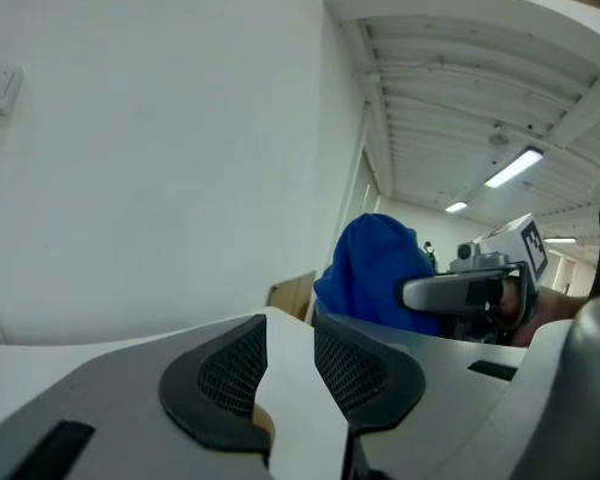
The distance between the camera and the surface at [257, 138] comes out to 0.58 metres.
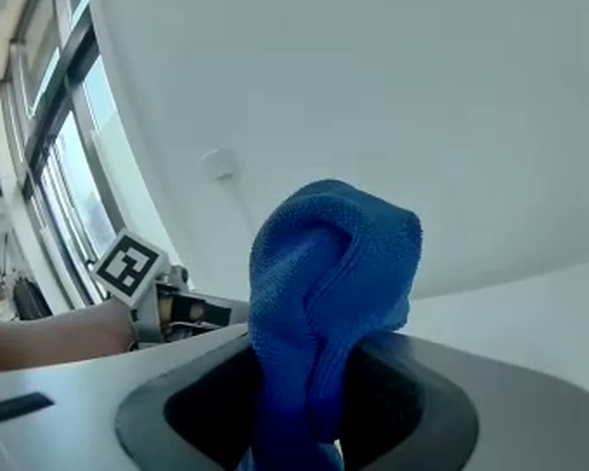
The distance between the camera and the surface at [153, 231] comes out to 1.53 metres.
